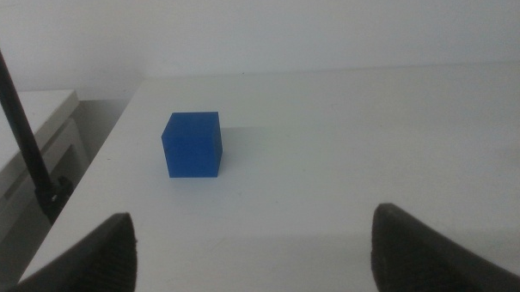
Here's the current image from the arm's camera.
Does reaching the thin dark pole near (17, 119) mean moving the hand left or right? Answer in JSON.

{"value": "left"}

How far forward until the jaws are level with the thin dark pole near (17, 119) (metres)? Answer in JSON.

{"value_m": 0.299}

